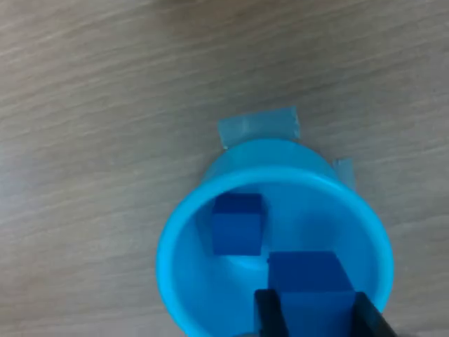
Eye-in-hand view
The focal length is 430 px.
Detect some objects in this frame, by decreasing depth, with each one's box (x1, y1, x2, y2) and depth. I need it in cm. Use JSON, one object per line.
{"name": "blue cup", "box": [156, 139, 394, 337], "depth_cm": 24.1}
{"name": "clear tape piece", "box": [332, 158, 356, 190], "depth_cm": 23.9}
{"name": "clear tape piece", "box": [218, 107, 300, 149], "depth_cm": 23.4}

